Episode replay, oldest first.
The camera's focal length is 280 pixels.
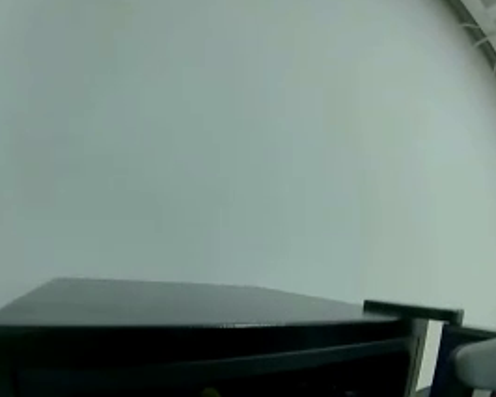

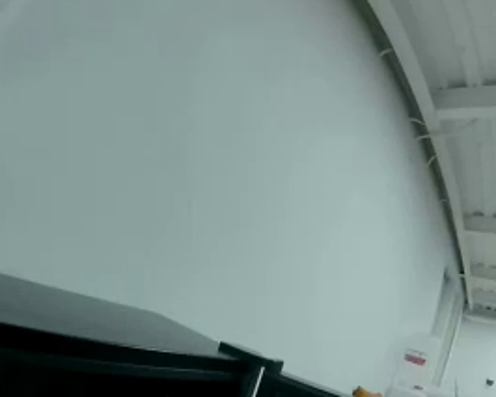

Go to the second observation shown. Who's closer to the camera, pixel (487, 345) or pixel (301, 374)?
pixel (301, 374)
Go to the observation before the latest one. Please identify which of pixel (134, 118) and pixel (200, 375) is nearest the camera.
pixel (200, 375)
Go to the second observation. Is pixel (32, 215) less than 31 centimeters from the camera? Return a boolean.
false
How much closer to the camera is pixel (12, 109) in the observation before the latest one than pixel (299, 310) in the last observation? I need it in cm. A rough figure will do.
63
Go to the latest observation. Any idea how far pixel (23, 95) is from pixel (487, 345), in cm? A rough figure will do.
700
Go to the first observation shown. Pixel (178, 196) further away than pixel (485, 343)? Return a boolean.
true
